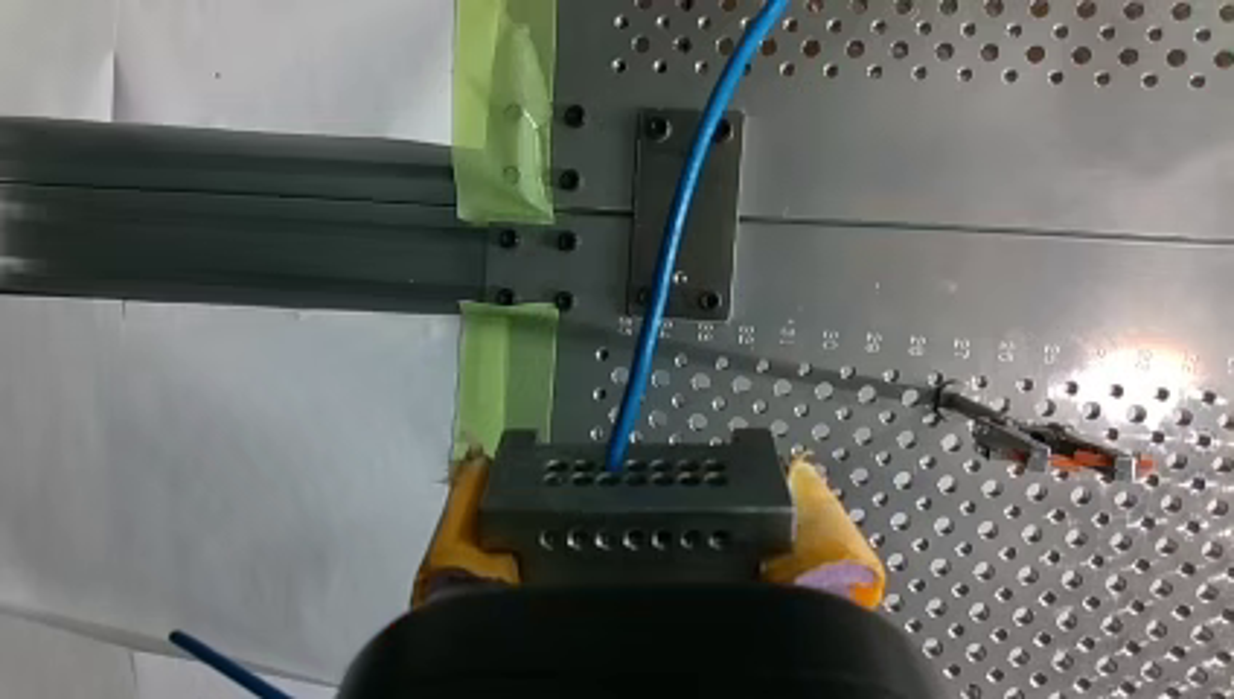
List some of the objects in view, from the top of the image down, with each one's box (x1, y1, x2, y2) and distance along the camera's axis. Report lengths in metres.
- white paper sheet: [0, 0, 454, 143]; 0.441 m
- green masking tape: [454, 0, 556, 224]; 0.431 m
- black metal plate: [629, 111, 745, 320]; 0.423 m
- white paper sheet: [0, 297, 460, 682]; 0.471 m
- green masking tape: [454, 303, 559, 457]; 0.444 m

